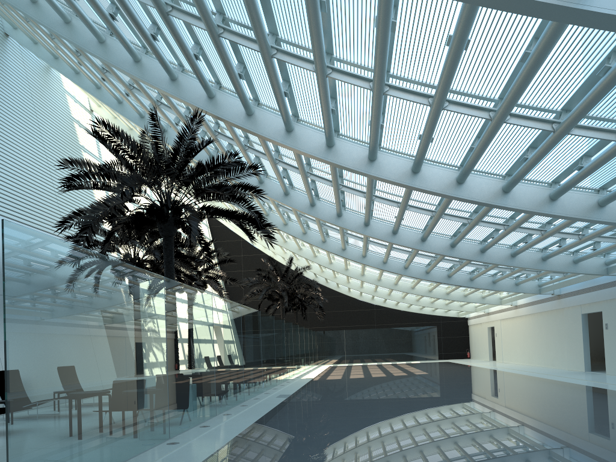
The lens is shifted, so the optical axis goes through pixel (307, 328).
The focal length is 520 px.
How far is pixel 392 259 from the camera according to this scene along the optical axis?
2315 centimetres

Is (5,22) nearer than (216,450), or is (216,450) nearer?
(216,450)

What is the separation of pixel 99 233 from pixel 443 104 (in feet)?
45.6

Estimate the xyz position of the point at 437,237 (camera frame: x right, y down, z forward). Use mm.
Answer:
(4182, -2939, 16998)

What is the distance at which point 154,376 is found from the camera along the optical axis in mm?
7962

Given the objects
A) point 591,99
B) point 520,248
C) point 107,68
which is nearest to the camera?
point 591,99

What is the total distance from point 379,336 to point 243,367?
27.2 m

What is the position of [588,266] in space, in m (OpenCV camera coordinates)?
(8.83, -1.97, 16.53)

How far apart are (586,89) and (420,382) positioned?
1278cm

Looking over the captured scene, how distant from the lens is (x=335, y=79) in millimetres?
8351

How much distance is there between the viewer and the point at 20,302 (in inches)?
191

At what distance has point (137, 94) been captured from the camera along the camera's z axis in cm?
1549

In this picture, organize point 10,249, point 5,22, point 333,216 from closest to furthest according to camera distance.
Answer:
point 10,249 < point 333,216 < point 5,22

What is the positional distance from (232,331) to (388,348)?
2840 centimetres

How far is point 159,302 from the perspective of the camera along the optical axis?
832 centimetres

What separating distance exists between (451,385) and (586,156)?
30.7 ft

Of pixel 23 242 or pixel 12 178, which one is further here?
pixel 12 178

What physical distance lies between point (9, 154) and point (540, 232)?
53.5ft

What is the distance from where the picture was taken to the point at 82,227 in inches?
446

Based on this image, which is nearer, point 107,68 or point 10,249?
point 10,249

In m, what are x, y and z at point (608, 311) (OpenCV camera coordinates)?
(10.47, -0.58, 18.27)

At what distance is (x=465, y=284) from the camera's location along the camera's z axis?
22.8 meters

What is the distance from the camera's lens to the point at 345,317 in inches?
1654
